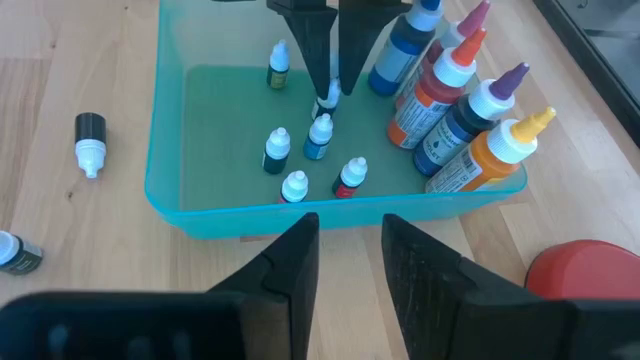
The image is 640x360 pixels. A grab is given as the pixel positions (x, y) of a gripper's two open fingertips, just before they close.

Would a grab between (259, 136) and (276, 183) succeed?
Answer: Yes

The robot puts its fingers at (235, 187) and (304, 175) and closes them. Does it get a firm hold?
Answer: No

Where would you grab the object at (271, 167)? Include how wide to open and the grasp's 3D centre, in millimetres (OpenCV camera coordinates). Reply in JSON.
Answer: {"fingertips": [[272, 191], [274, 126]], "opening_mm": 59, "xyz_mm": [-35, -17, 253]}

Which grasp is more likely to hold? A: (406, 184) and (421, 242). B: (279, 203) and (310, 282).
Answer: A

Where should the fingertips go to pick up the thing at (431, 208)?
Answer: [[418, 179], [449, 245]]

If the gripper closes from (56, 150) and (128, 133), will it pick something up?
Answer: Yes

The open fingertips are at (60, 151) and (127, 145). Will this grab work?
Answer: Yes

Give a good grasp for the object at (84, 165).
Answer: [[62, 154], [125, 147]]

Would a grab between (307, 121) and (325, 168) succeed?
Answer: Yes

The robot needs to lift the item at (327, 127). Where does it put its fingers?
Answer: [[297, 151], [334, 138]]

